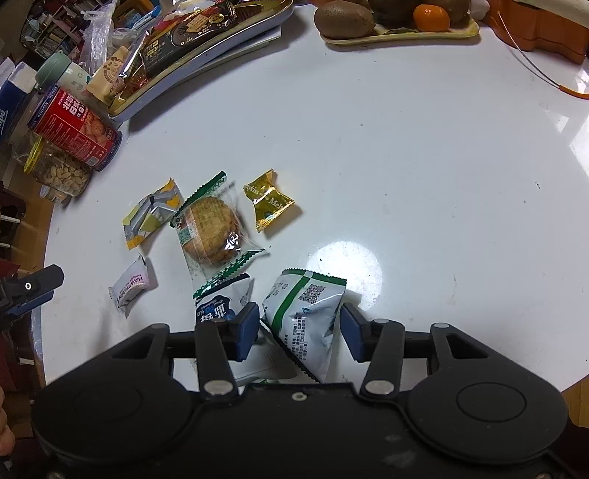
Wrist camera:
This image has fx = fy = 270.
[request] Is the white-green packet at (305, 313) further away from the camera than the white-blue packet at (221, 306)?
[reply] no
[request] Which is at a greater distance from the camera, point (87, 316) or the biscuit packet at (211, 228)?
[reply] The more distant is point (87, 316).
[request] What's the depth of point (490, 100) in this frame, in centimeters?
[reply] 18.2 cm or so.
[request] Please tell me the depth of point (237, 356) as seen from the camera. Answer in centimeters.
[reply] It's roughly 9.6 cm from the lens.
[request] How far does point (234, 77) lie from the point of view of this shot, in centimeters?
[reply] Point (234, 77) sits about 29.0 cm away.
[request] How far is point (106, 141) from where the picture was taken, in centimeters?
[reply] It's 31.9 cm away.
